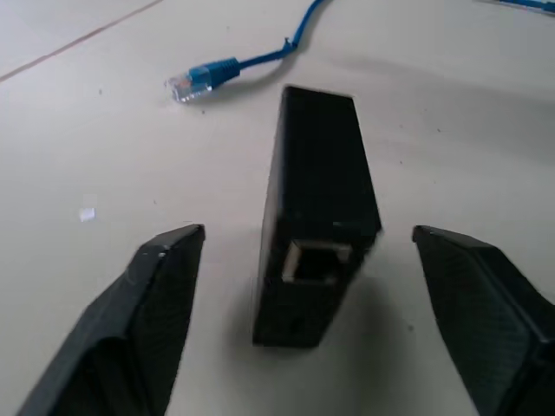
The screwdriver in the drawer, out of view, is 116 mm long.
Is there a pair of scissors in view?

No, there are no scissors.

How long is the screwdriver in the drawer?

116 mm

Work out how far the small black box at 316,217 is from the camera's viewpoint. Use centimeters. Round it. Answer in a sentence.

It's roughly 7cm from the lens.

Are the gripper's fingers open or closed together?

The fingers are open, with a gap between them.

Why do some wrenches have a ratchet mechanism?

It lets you keep turning a fastener by swinging the handle back and forth without lifting the wrench off.

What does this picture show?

A black block-shaped object with a square opening sits on a pale surface between two dark gripper fingers, with a blue cable and its clear plug behind it.

